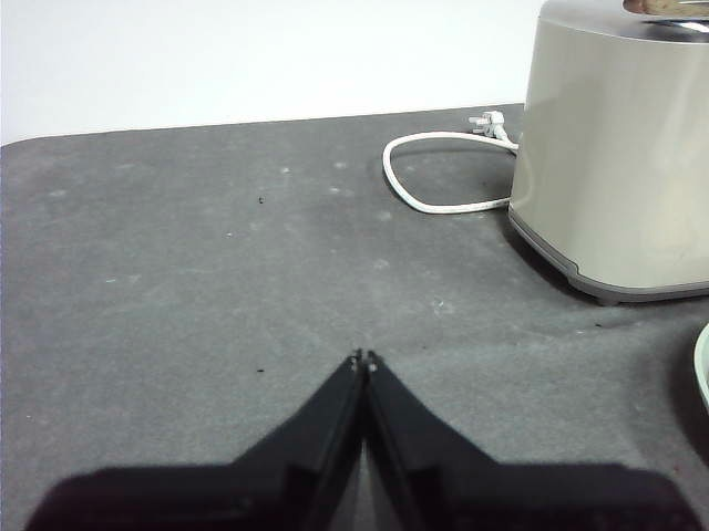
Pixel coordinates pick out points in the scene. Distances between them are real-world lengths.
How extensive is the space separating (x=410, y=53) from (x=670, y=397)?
0.61m

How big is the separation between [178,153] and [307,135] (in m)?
0.17

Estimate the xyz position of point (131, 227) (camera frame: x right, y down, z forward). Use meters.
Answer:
(-0.213, -0.036, 0.464)

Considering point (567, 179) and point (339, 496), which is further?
point (567, 179)

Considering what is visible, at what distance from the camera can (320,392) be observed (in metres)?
0.10

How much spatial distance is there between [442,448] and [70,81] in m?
0.76

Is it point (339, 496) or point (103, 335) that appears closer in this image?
point (339, 496)

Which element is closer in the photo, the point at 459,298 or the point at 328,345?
the point at 328,345

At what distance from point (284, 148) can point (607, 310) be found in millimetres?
439

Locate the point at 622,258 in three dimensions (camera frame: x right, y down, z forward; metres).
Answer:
(0.165, -0.005, 0.321)

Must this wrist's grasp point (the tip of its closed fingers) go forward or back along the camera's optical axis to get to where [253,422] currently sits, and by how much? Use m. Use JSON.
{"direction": "forward", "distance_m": 0.140}

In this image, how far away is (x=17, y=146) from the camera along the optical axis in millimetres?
668

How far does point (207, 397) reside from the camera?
0.944 ft

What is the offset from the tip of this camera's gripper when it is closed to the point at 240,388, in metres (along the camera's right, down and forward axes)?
(-0.071, 0.045, 0.161)

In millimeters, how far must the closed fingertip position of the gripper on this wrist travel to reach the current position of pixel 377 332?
202

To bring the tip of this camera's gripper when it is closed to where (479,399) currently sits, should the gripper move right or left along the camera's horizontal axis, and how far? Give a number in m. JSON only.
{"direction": "right", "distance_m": 0.065}

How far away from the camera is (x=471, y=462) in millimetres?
77

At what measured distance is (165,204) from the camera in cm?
50.6

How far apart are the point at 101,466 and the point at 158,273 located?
0.579 feet

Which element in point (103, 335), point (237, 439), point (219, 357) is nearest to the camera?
point (237, 439)

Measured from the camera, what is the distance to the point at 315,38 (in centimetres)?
70.0

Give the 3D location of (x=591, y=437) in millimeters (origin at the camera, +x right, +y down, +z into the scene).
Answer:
(117, 88, 259)

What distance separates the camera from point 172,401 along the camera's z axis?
28.7cm

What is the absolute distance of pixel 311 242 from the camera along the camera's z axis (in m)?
0.44

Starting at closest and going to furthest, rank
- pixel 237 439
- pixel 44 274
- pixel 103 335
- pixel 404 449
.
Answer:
pixel 404 449 < pixel 237 439 < pixel 103 335 < pixel 44 274

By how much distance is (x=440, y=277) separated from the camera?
1.270 ft

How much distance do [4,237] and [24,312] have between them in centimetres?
13.9
